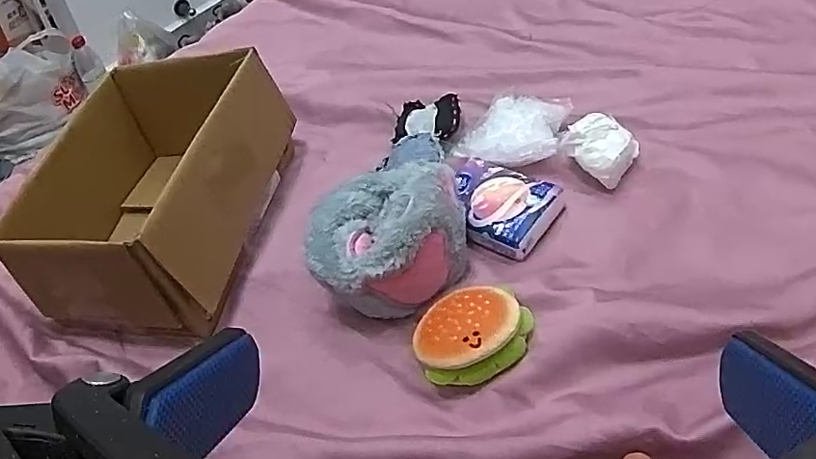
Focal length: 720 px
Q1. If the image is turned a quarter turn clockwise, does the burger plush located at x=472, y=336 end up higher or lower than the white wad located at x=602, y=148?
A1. higher

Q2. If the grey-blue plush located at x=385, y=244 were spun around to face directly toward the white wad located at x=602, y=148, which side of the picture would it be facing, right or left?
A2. right

